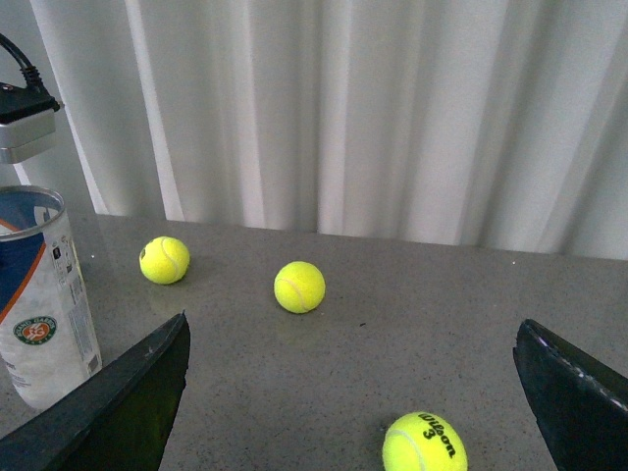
How far should the hand move laterally to line up with the can at column 39, row 304?
1) right 228 millimeters 2) left 228 millimeters

2)

Quick one: depth of the can at column 39, row 304?
1) 801 millimeters 2) 309 millimeters 3) 1290 millimeters 4) 498 millimeters

2)

